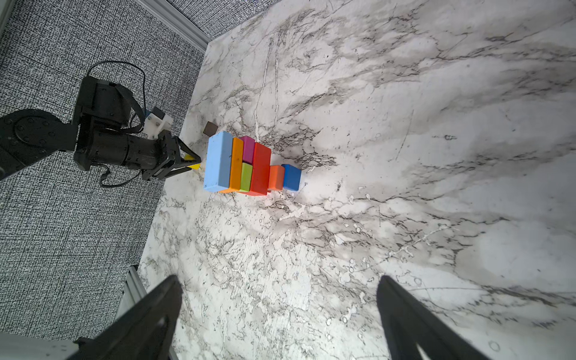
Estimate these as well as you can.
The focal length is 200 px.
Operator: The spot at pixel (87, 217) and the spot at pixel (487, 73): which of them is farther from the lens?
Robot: spot at pixel (87, 217)
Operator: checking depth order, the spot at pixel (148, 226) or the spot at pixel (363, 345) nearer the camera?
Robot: spot at pixel (363, 345)
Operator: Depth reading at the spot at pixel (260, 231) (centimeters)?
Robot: 31.6
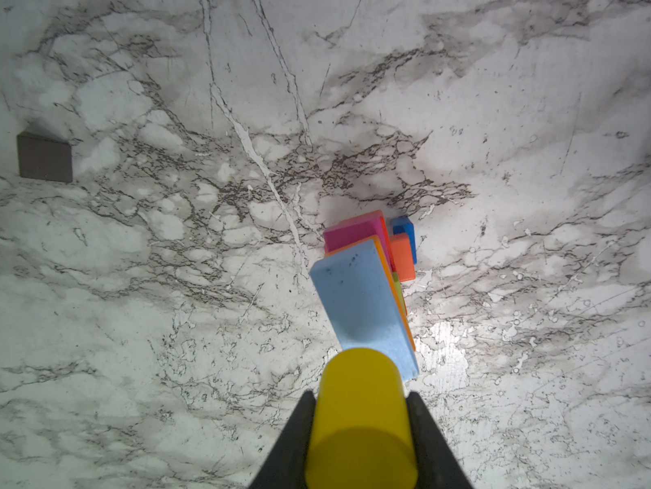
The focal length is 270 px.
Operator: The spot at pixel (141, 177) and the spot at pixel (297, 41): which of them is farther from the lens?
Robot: spot at pixel (141, 177)
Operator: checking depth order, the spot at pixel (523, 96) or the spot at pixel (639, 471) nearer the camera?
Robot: spot at pixel (523, 96)
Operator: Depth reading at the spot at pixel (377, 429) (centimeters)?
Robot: 6.7
